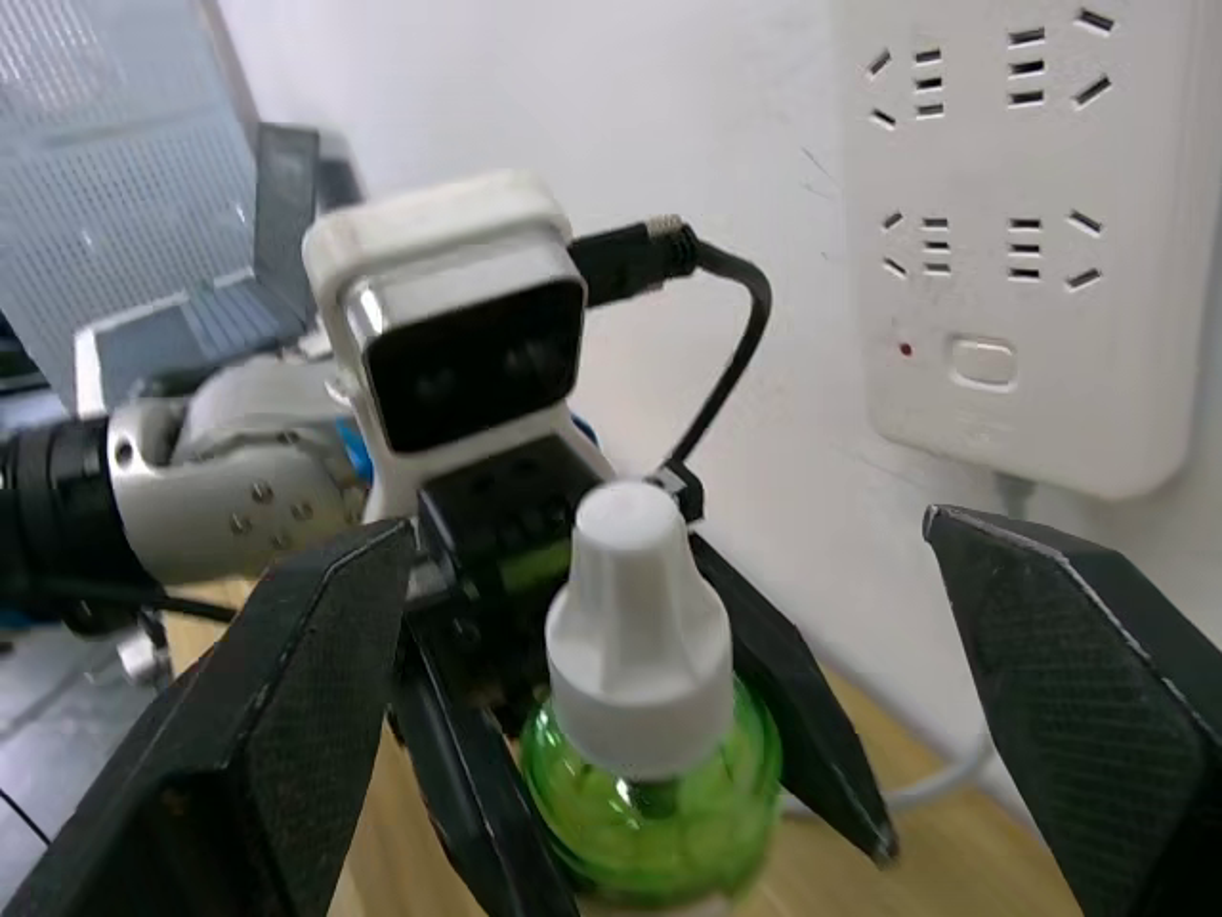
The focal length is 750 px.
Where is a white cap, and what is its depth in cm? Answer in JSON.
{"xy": [638, 625], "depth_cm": 9.7}
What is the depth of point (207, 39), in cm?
108.8
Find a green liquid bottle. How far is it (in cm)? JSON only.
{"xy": [652, 753], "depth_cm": 10.5}
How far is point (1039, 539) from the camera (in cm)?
8.2
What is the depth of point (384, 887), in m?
0.310
